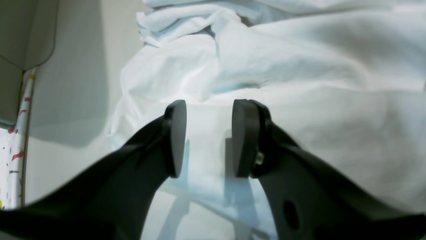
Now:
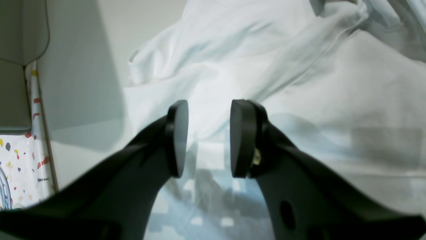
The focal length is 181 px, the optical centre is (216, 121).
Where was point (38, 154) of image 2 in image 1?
[15, 147]
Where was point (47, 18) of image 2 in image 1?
[57, 35]
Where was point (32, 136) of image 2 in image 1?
[14, 132]
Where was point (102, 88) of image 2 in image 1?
[91, 91]
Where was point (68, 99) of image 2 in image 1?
[57, 99]
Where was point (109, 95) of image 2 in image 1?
[97, 96]
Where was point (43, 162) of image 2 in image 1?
[17, 155]
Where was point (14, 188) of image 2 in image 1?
out of view
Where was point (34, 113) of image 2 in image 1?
[21, 110]
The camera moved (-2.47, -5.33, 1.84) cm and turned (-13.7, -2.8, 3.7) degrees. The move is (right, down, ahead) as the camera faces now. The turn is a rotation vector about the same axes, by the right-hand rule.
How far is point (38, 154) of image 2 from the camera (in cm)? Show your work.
Same point in image 1: (15, 147)
Lens distortion: too large to triangulate
Estimated depth ≈ 25.8 cm
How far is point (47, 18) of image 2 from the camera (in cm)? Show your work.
Same point in image 1: (57, 35)
Lens distortion: small
With the camera's turn undone = (57, 35) rotated by (13.7, 2.8, -3.7) degrees = (43, -8)
Parallax in y = -8 - 18 = -26 px
Pixels from centre = -8 - 121 = -129 px
Depth = (focal length × move down - pixels from centre × move ahead) / parallax = (181 × (-5.33) - (-129) × 1.84) / (-26) = (-964.73 - (-237.36)) / (-26) = -727.37 / (-26) = 28.0 cm
